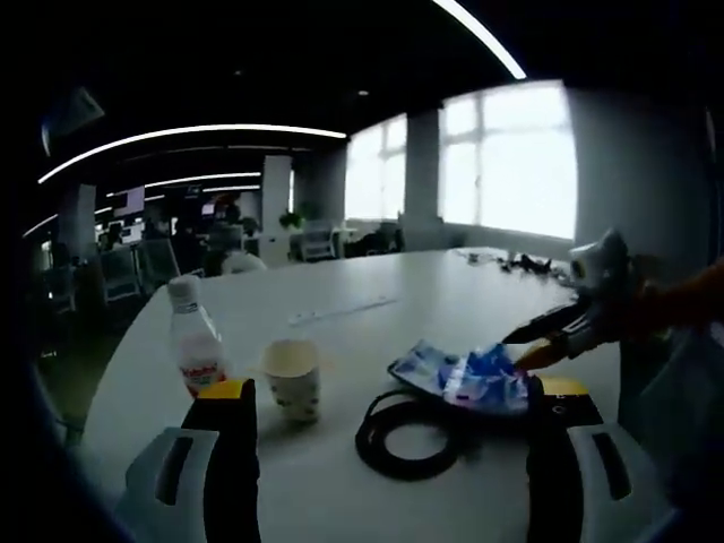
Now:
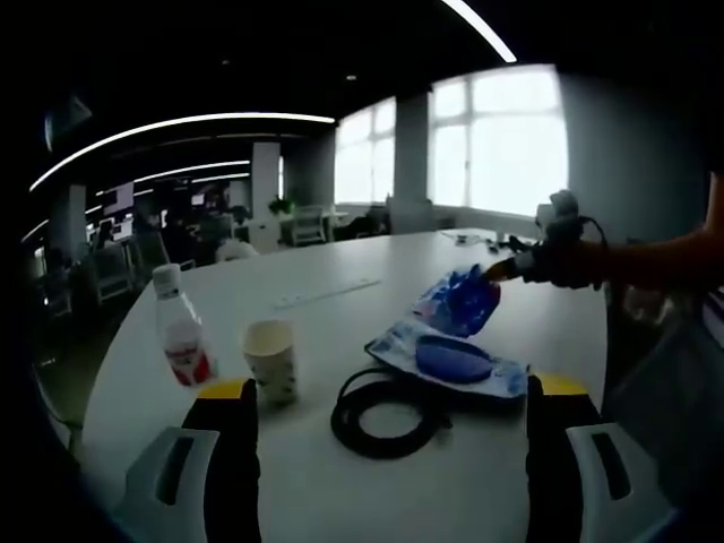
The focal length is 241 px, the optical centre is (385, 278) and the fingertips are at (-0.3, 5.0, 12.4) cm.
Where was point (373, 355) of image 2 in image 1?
[397, 376]
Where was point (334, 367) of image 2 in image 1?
[357, 388]
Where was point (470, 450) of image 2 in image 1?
[497, 474]
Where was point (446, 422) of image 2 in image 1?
[473, 447]
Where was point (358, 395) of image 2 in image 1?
[382, 416]
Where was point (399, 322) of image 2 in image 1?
[421, 343]
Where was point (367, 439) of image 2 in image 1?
[392, 460]
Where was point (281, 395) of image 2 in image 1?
[302, 416]
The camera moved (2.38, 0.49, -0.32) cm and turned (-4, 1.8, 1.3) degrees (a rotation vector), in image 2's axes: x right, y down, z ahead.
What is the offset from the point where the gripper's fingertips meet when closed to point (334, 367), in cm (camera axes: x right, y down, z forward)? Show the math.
In image 1: (357, 388)
Lens distortion: too large to triangulate
Estimated depth: about 31.2 cm
Right of the camera: about -7.1 cm
Down from the camera: about 12.3 cm
Offset = (right, down, depth) - fingertips = (-7.1, 12.3, 31.2) - (-0.3, 5.0, 12.4) = (-6.8, 7.3, 18.8) cm
If I closed now, would that point be between the fingertips? no
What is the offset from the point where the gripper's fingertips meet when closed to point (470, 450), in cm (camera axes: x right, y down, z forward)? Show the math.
In image 1: (497, 474)
Lens distortion: too large to triangulate
Estimated depth: about 18.1 cm
Right of the camera: about 8.3 cm
Down from the camera: about 16.9 cm
Offset = (right, down, depth) - fingertips = (8.3, 16.9, 18.1) - (-0.3, 5.0, 12.4) = (8.6, 11.9, 5.7) cm
If I closed now, would that point be between the fingertips? no
